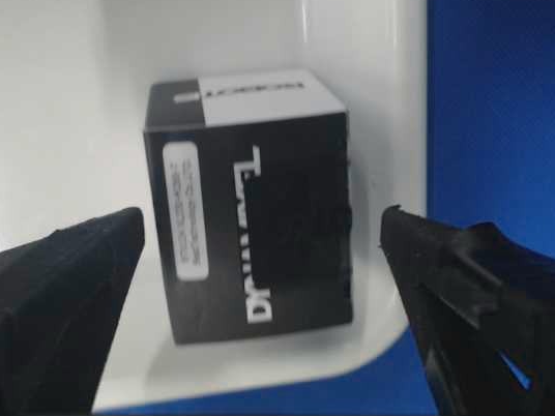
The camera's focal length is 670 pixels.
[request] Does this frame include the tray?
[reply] yes
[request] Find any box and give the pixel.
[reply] (252, 211)
